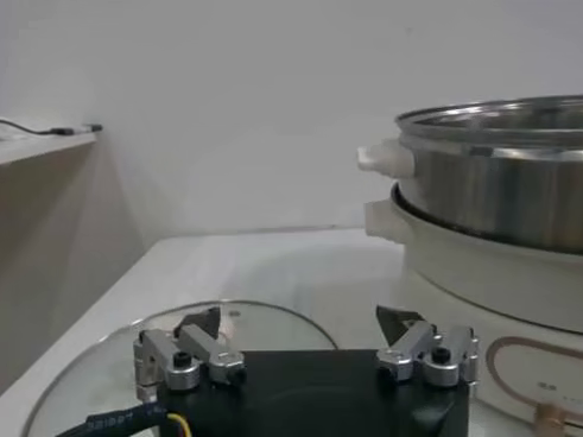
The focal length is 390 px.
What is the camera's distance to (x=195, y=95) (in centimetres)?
69.1

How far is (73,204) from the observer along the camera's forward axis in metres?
0.777

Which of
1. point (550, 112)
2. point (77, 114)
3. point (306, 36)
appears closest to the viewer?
point (550, 112)

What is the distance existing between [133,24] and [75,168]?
11.57 inches

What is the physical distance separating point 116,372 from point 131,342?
50 mm

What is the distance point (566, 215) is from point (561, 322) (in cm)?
7.4

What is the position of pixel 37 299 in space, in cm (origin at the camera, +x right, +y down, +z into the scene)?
(-57.9, 18.5, 85.9)

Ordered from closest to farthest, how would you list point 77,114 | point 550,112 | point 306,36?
1. point 550,112
2. point 306,36
3. point 77,114

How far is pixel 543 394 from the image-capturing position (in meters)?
0.279

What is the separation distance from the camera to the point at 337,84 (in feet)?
2.185

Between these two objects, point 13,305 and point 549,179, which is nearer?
point 549,179

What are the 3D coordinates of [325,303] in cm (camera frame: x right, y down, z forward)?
(4.3, 10.7, 49.5)

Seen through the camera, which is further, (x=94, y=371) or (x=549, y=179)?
(x=94, y=371)

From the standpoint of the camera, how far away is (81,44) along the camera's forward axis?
0.679 metres

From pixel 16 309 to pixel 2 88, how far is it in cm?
49.1

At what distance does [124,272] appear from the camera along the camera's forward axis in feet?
2.676

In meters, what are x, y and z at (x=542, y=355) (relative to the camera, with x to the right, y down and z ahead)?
(0.172, 0.094, 0.273)

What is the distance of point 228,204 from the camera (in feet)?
2.463

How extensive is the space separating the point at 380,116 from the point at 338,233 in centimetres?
21.4

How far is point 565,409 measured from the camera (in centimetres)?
27.3

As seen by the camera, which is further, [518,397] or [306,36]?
[306,36]

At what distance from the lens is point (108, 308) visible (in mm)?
525

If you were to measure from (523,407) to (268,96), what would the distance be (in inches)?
22.23
